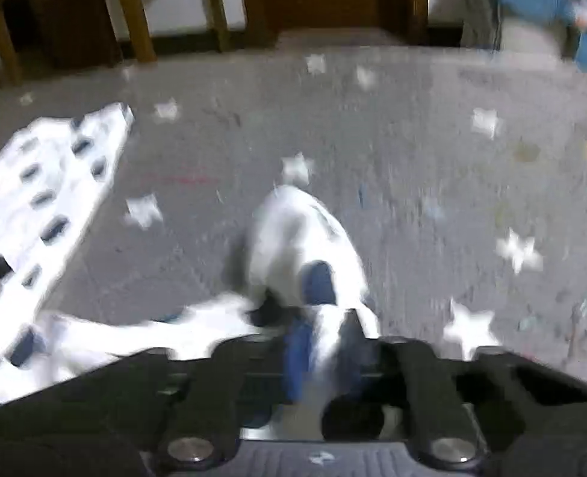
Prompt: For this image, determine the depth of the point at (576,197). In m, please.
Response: 0.211

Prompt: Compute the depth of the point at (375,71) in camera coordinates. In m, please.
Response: 0.339

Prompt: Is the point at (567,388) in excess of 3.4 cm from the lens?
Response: Yes

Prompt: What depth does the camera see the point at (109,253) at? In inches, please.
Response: 9.1

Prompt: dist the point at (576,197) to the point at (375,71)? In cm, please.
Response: 19.3

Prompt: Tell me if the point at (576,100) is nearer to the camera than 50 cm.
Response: Yes

